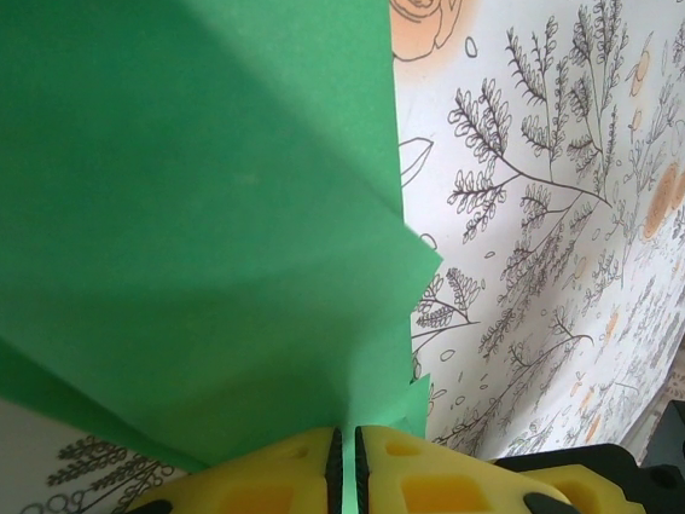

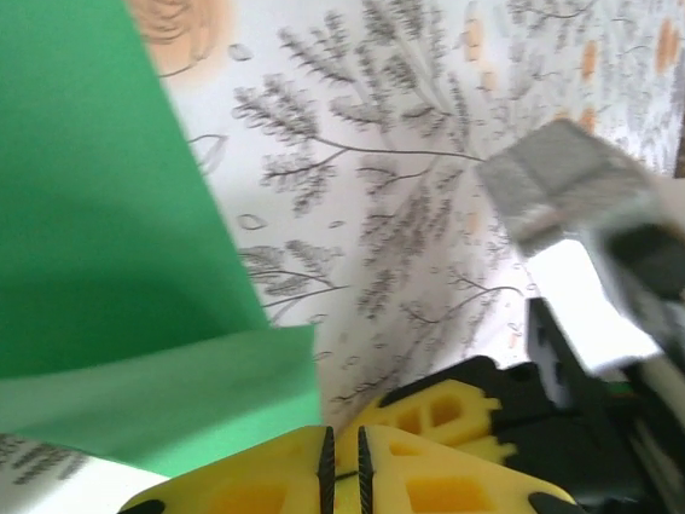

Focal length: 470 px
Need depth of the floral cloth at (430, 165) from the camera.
16.2 centimetres
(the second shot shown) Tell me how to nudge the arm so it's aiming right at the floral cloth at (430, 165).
right by 3.0 centimetres and up by 3.4 centimetres
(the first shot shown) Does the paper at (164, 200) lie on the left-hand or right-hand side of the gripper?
left
